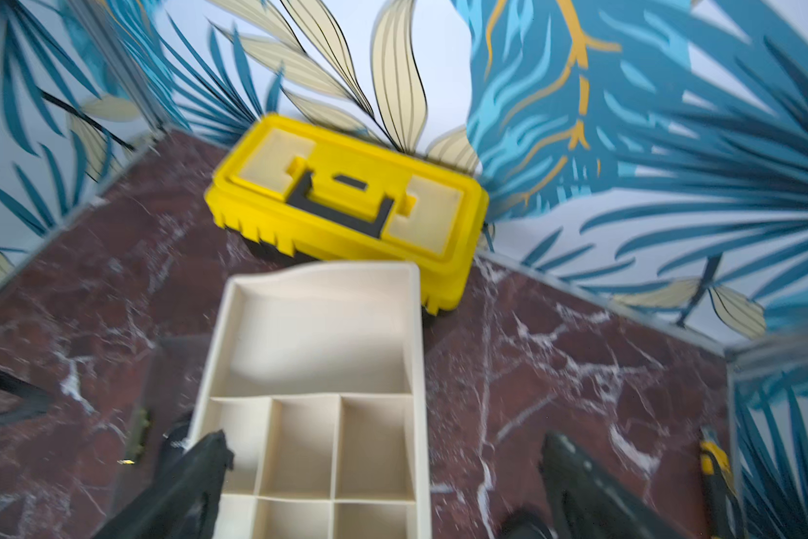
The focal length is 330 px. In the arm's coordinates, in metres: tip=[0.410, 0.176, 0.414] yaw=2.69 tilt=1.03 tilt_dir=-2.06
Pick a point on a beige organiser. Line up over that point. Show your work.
Beige organiser: at (300, 342)
Going straight down, the gripper lands at: (365, 477)
Gap right in the picture ≈ -0.060 m
Gap up in the picture ≈ 0.087 m
Picture right, in the arm's axes = (cos(yaw), sin(yaw)) = (cos(2.69), sin(2.69)) = (-0.900, 0.436)
Picture up, in the arm's axes = (-sin(yaw), cos(yaw)) = (-0.436, -0.900)
Move = gap right * picture right + gap up * picture up = -0.060 * (-0.900, 0.436) + 0.087 * (-0.436, -0.900) = (0.016, -0.104) m
New position = tip + move = (0.410, 0.176) + (0.016, -0.104) = (0.426, 0.072) m
Distance to move = sqrt(0.016^2 + (-0.104)^2) = 0.105 m
Lined up already (within 0.02 m)? 0.105 >= 0.02, so no
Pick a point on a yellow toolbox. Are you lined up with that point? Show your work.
Yellow toolbox: at (313, 191)
Going straight down, the gripper lands at: (365, 477)
Gap right in the picture ≈ -0.080 m
Gap up in the picture ≈ 0.297 m
Picture right, in the arm's axes = (cos(yaw), sin(yaw)) = (cos(2.69), sin(2.69)) = (-0.900, 0.436)
Picture up, in the arm's axes = (-sin(yaw), cos(yaw)) = (-0.436, -0.900)
Move = gap right * picture right + gap up * picture up = -0.080 * (-0.900, 0.436) + 0.297 * (-0.436, -0.900) = (-0.057, -0.302) m
New position = tip + move = (0.410, 0.176) + (-0.057, -0.302) = (0.353, -0.126) m
Distance to move = sqrt((-0.057)^2 + (-0.302)^2) = 0.307 m
Lined up (within 0.02 m)? 0.307 >= 0.02, so no
